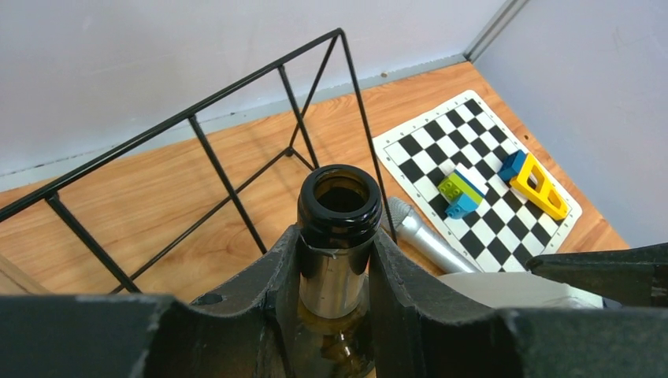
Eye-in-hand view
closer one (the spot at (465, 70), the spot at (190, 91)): the spot at (190, 91)
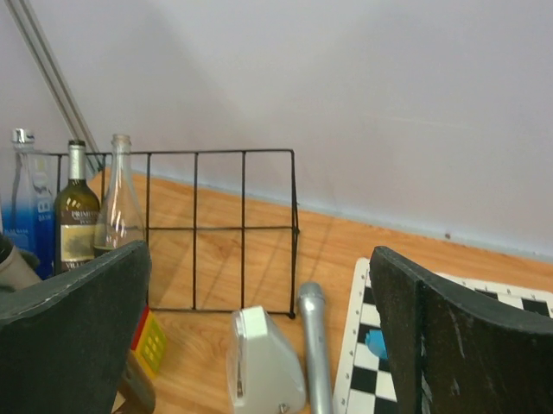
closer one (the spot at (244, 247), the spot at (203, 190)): the spot at (244, 247)
